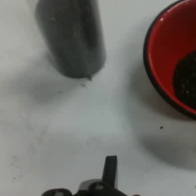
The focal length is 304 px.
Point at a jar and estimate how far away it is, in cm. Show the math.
Location: (72, 31)
Opposite edges: (44, 38), (101, 28)
Span in the image = √((101 - 44)² + (38 - 28)²) = 58 px
True span ≈ 5.8 cm
Depth = focal length × true span / span in the image = 304 × 5.8 / 58 = 30.4 cm
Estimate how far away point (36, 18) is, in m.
0.277
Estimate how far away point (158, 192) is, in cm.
30.1
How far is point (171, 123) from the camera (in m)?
0.332
